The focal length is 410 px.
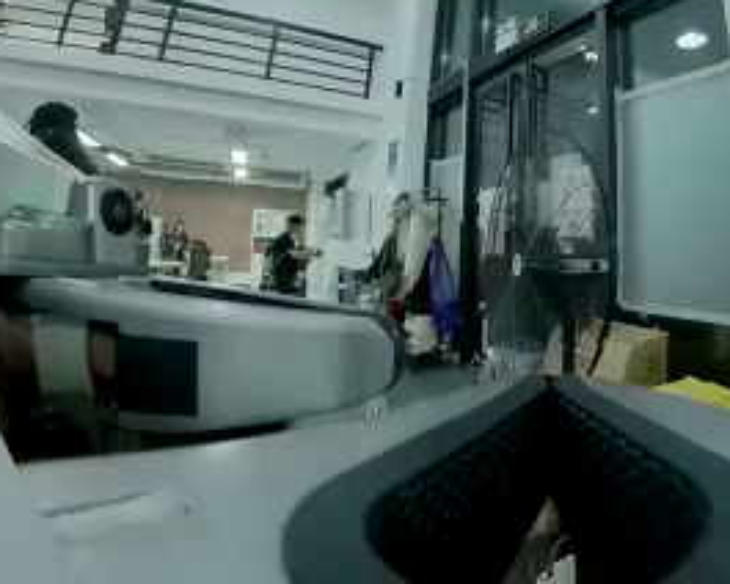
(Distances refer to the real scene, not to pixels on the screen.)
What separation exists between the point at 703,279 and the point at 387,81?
14.243ft

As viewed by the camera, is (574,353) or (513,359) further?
(513,359)

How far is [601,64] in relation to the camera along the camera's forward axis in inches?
72.18

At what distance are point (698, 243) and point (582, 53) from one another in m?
1.44

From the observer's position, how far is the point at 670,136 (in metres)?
1.54

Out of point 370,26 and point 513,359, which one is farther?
point 370,26

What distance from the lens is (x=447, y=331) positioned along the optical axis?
134.04 inches

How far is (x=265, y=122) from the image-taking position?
16.053ft

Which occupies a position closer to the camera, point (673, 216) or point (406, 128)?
point (673, 216)

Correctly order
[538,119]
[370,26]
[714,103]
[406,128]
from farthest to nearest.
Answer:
[370,26] > [406,128] > [538,119] > [714,103]

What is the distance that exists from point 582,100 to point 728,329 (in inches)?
62.96

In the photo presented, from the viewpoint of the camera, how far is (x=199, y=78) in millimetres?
4498

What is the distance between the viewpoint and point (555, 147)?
2372mm

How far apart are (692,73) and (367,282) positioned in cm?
339.2

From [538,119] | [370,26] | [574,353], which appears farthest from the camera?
[370,26]

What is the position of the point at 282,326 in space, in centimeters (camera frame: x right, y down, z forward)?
(-2.1, 0.9, 11.4)

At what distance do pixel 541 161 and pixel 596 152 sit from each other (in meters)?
0.53

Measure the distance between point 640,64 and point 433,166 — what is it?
2584mm

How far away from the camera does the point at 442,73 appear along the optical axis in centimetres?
404.8

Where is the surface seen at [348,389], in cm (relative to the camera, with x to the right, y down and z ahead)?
(-0.5, 2.6, 12.1)

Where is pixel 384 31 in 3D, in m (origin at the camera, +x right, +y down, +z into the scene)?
(0.027, -3.321, 4.938)

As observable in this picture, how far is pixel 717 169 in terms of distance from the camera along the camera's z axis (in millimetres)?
1313

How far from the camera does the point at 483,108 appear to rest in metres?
3.25
